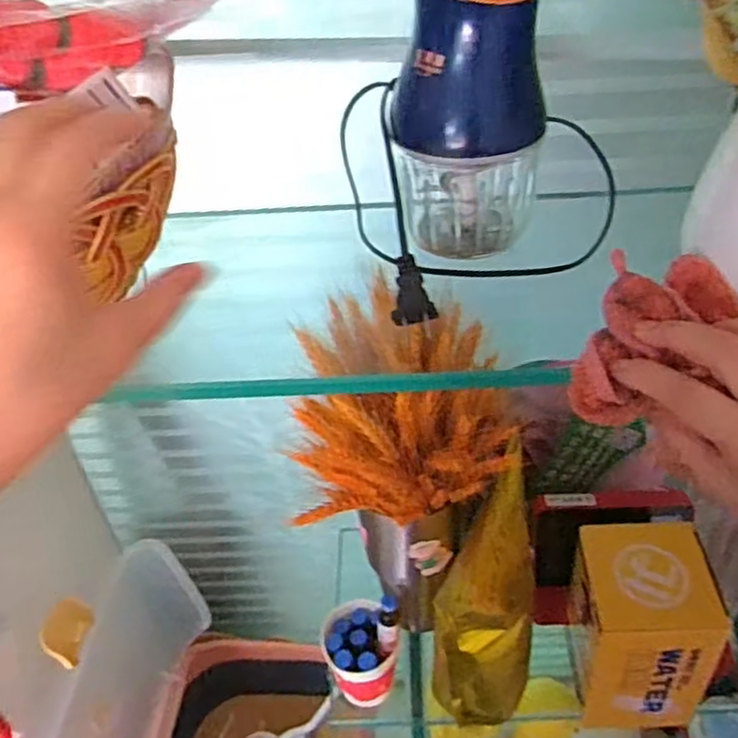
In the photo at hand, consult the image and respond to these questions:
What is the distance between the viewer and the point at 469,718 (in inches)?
24.13

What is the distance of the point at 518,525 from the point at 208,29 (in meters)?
0.448

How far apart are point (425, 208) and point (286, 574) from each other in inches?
23.48

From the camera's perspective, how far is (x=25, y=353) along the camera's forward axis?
227mm

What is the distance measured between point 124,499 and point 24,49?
22.48 inches

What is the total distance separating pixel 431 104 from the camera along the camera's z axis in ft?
1.330

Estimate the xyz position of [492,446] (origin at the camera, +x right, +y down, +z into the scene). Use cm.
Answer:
(9.6, 5.9, 52.9)

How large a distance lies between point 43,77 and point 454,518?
1.433ft

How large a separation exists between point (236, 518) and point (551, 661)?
0.446 m

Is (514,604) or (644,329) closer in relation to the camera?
(644,329)

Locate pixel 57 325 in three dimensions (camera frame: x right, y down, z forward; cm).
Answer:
(-10.5, -1.5, 23.2)

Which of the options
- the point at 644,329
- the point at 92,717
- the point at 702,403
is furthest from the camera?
the point at 92,717

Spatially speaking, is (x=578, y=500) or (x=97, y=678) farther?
(x=97, y=678)

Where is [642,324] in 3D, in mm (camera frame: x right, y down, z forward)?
(144, -24, 354)

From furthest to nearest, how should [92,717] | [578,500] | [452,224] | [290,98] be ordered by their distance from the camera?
[92,717] > [578,500] > [290,98] > [452,224]

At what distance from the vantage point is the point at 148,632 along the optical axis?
858mm

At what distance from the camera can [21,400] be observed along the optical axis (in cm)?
22.8

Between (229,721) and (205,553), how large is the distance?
293mm

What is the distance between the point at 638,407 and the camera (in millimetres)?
352

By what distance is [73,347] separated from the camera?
0.781 ft

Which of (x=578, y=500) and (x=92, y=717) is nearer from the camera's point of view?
(x=578, y=500)

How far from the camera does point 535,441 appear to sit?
0.679 m

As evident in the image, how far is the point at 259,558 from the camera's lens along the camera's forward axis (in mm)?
877
